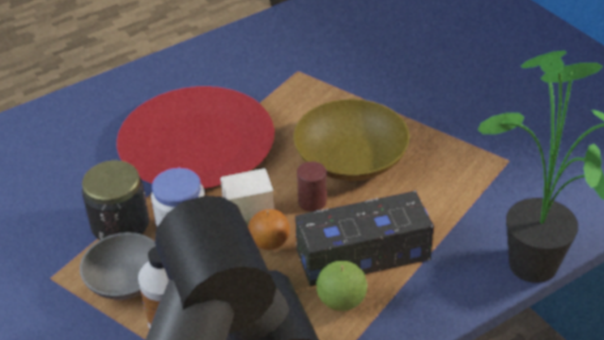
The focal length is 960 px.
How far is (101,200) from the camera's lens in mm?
1364

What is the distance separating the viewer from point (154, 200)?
1.341 metres

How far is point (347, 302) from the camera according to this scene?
1.287 m

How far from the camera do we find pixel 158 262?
3.986ft

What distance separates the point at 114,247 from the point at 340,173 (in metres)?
0.353

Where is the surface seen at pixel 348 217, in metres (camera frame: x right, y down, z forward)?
(0.065, 0.067, 1.354)

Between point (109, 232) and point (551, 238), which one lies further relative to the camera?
point (109, 232)

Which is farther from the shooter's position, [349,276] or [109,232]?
[109,232]

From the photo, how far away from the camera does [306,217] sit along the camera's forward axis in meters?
1.356

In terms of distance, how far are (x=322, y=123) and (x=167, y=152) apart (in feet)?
0.841

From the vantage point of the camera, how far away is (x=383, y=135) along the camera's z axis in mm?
1571

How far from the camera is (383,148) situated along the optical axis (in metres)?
1.558

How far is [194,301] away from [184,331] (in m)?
0.032

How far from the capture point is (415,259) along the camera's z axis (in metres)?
1.377

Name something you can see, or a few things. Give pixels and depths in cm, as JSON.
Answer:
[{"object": "plate", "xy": [196, 134], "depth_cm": 160.1}, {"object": "cylinder", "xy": [311, 186], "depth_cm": 142.9}, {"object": "jar", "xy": [115, 199], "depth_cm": 136.4}, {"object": "bowl", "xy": [352, 139], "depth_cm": 158.1}]

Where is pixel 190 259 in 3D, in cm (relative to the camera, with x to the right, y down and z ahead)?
(-11.6, 9.3, 99.3)

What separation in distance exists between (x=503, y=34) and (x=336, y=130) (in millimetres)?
423
